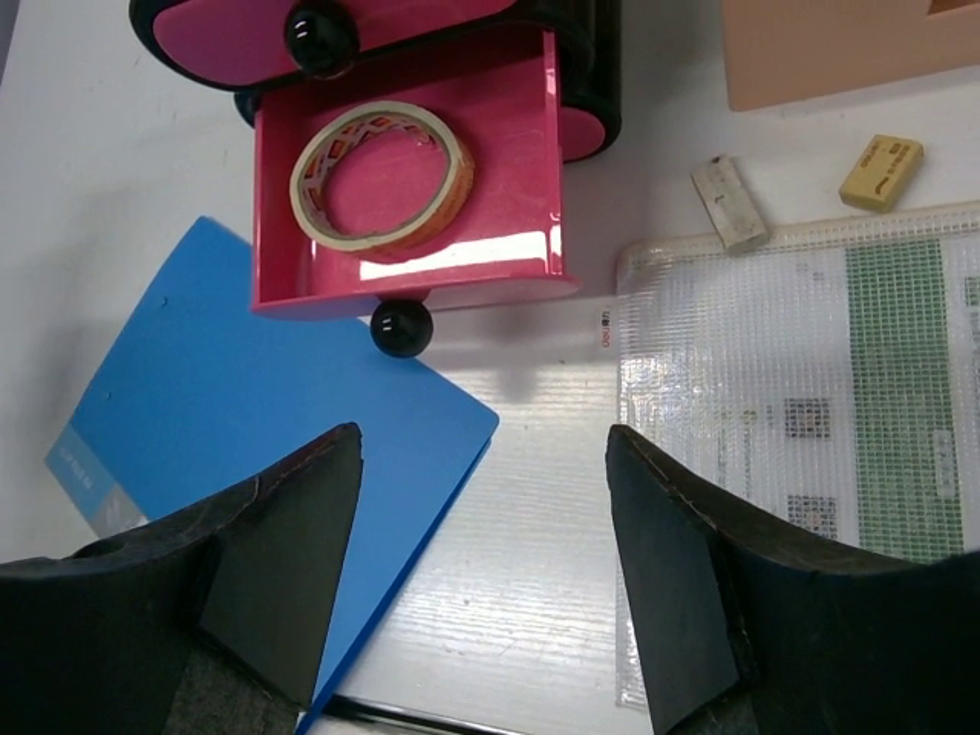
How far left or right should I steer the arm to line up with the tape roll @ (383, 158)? left: 0.061 m
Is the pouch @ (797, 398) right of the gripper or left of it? right
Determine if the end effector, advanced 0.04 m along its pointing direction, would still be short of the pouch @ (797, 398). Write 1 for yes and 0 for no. 1
